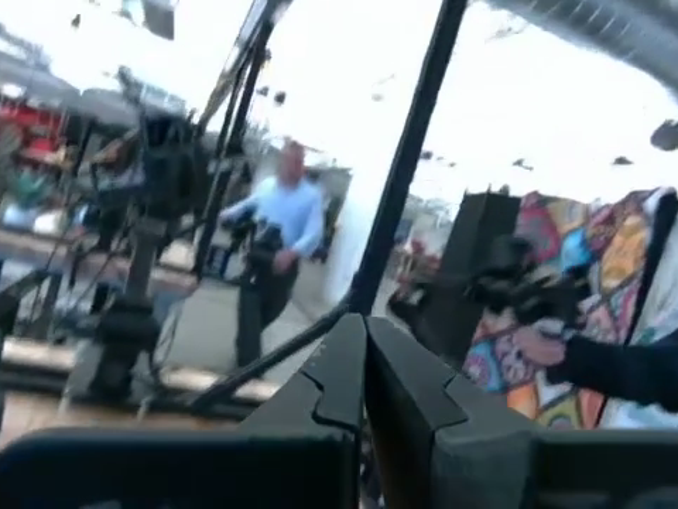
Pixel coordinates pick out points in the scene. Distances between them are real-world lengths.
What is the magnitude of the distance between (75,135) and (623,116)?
4.911 metres

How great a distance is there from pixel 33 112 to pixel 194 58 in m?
1.584

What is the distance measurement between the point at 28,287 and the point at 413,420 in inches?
97.00

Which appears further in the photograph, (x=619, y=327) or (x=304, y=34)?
(x=304, y=34)

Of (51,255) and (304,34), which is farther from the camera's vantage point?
(304,34)

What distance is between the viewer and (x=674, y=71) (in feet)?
9.150

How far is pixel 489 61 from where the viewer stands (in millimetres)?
3685

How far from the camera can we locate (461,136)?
162.37 inches

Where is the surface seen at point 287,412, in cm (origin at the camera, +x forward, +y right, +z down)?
(6.1, -0.7, 2.1)

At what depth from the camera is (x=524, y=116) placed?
4002mm

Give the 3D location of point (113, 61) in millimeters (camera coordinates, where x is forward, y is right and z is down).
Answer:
(4321, -2159, -1845)

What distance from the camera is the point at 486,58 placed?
366.7 cm

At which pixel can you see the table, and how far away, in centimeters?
(86, 253), 160.4 centimeters

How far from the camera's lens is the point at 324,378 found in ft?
0.236

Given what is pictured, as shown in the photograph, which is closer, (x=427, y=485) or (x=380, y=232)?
(x=427, y=485)

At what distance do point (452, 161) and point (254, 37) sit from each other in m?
2.138

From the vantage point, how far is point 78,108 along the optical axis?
4.324 metres

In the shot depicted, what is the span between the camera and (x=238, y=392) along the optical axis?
82.5 centimetres
